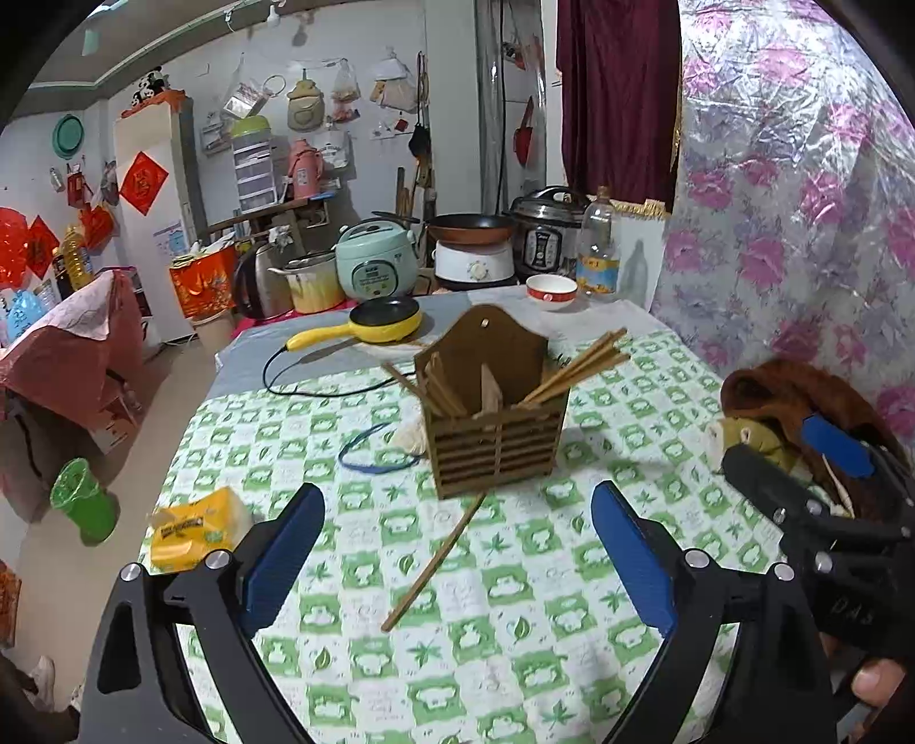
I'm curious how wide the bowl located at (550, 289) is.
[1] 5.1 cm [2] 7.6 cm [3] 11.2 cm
3
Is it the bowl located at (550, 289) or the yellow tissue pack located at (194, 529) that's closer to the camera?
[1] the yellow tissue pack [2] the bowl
1
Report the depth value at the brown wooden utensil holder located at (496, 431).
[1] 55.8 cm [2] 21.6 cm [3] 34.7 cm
3
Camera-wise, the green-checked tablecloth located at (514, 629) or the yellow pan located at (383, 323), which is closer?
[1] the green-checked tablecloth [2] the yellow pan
1
